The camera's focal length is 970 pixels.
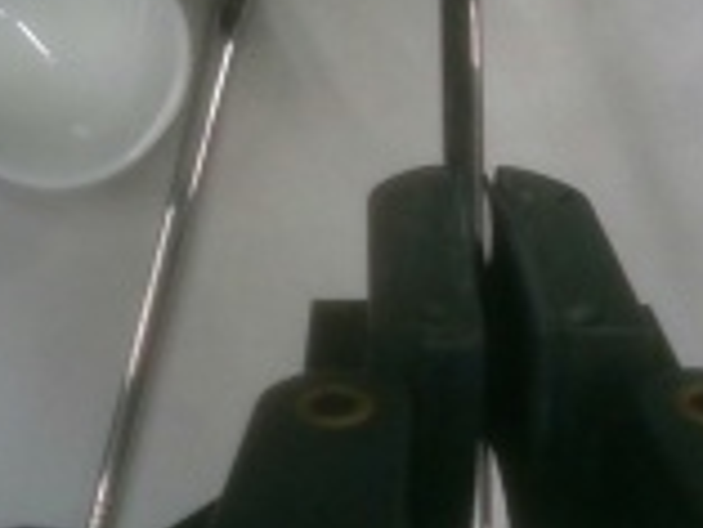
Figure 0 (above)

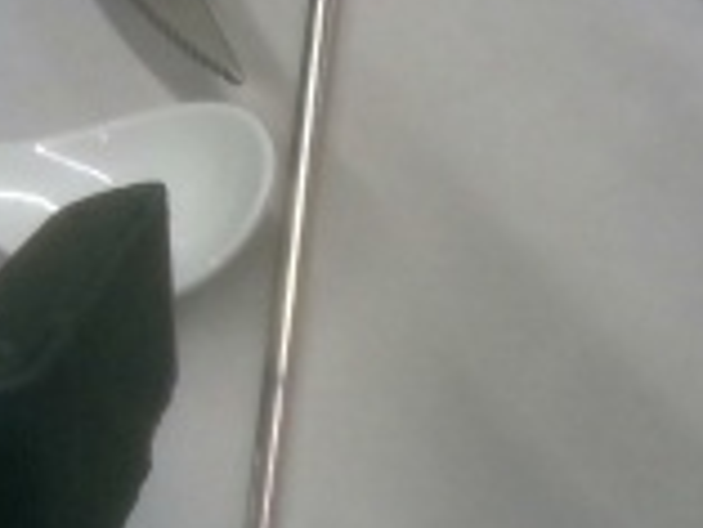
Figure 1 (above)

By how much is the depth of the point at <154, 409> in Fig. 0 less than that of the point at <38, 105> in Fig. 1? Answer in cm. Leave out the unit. 3.8
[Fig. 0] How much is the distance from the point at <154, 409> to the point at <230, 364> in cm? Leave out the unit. 1.6
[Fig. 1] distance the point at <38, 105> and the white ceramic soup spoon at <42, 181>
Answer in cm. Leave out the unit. 3.1
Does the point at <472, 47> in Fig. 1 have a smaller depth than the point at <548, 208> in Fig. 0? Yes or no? no
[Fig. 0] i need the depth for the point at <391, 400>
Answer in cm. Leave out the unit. 6.7
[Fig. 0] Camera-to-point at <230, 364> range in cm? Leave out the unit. 17.5
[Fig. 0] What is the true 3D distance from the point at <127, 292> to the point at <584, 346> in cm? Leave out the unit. 11.9
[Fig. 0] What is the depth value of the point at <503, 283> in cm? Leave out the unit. 8.5
